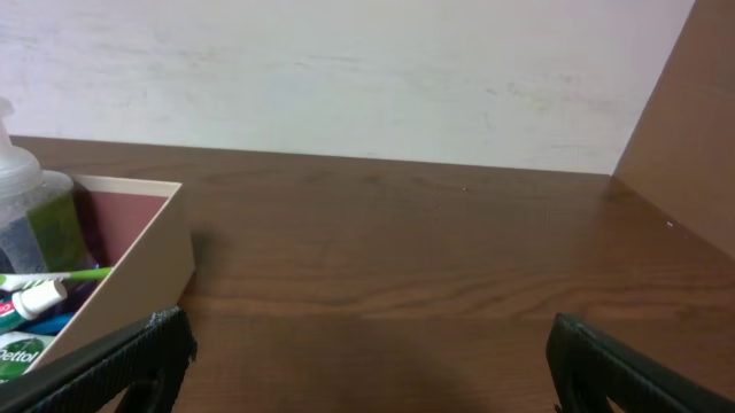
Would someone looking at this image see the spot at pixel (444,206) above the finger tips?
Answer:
Yes.
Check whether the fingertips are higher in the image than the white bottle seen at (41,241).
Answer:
No.
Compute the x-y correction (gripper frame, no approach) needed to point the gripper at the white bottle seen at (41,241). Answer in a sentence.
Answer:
You'd move 22.5 centimetres left and 5.8 centimetres down.
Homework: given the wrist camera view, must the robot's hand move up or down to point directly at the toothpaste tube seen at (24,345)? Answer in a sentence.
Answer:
Move down in the image.
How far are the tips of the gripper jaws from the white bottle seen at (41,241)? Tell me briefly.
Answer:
Roughly 27.6 centimetres.
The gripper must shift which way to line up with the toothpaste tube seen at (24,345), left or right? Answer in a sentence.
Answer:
I'd say left.
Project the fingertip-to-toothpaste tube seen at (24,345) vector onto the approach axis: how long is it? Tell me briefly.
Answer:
10.2 centimetres ahead.
